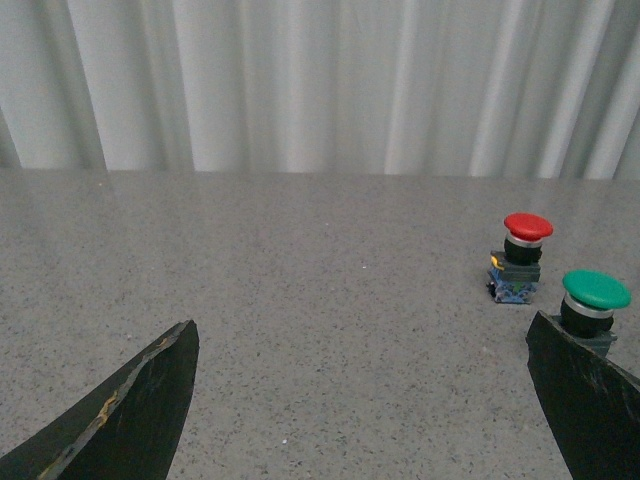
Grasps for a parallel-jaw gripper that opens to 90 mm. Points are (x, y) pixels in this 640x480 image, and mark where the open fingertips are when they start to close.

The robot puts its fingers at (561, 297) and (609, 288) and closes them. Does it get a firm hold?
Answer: No

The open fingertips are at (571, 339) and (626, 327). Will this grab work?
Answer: Yes

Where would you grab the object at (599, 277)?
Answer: [[535, 301], [635, 340]]

